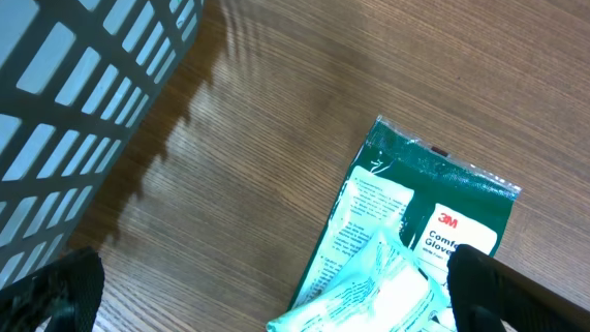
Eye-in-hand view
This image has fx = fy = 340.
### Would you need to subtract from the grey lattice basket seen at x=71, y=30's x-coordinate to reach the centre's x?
No

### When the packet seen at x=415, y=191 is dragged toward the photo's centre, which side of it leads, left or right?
Left

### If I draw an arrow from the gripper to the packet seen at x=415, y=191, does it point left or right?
Right

